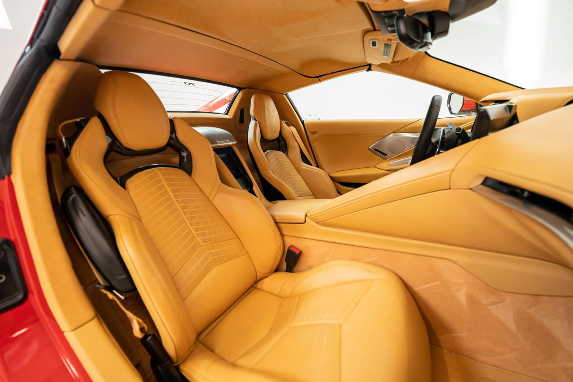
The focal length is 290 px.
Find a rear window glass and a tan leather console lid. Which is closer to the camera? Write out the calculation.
Rear window glass: at (190, 93), depth ≈ 147.3 cm
Tan leather console lid: at (294, 210), depth ≈ 104.9 cm
Comparison: 104.9 < 147.3
Closer to the camera: tan leather console lid
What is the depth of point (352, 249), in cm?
88.9
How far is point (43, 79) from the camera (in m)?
0.61
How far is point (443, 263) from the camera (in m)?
0.77
